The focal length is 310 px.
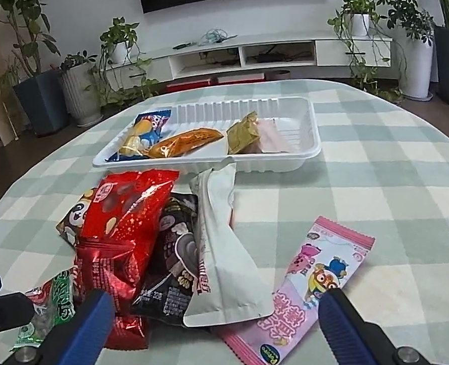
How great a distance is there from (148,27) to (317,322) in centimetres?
240.1

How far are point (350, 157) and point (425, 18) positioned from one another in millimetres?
2057

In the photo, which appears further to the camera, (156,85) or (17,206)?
(156,85)

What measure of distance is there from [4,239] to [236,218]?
0.286 metres

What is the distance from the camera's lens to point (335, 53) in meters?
1.815

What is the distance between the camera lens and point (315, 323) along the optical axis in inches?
6.67

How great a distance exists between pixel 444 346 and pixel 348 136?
0.293m

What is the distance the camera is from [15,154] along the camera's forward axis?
2163mm

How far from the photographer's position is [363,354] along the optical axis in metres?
0.069

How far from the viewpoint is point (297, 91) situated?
1.826 feet

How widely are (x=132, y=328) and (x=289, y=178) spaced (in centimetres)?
21.3

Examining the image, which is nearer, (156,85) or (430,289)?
(430,289)

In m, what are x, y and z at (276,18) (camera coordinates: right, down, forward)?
(0.386, -1.210, 2.020)

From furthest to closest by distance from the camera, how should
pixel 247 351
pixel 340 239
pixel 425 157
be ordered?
pixel 425 157 → pixel 340 239 → pixel 247 351

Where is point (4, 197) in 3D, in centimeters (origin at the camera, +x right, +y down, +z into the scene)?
(-35.2, 1.6, 40.4)

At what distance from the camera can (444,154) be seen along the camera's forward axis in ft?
1.048

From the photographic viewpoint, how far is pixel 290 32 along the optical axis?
6.668 ft

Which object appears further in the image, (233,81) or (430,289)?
(233,81)

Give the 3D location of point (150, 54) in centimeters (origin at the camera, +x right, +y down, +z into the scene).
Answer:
(-52.9, -95.0, 207.7)

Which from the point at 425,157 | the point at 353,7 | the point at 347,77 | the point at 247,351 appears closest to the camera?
the point at 247,351

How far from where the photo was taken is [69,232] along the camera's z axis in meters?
0.267

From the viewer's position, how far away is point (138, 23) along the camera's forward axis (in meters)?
2.064

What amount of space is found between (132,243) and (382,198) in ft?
0.728
